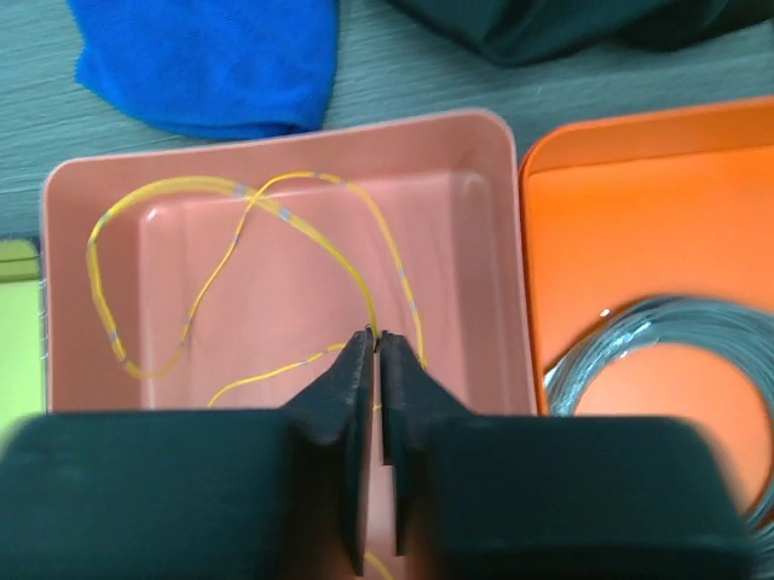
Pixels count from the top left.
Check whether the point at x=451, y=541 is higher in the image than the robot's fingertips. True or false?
false
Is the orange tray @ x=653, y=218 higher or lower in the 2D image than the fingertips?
higher
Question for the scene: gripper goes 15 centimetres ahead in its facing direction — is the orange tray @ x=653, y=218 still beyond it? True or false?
false
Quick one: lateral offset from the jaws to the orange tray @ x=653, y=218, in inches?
right 4.7 inches
